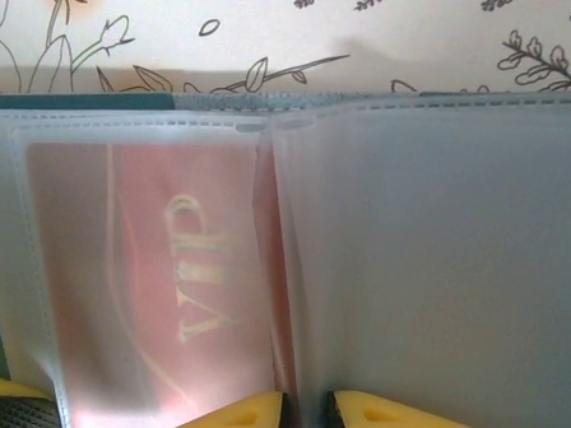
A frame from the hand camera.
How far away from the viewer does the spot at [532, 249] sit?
7.0 cm
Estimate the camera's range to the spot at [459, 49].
7.4 cm
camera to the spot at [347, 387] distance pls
8.6 cm
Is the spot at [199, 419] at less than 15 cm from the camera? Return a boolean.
true
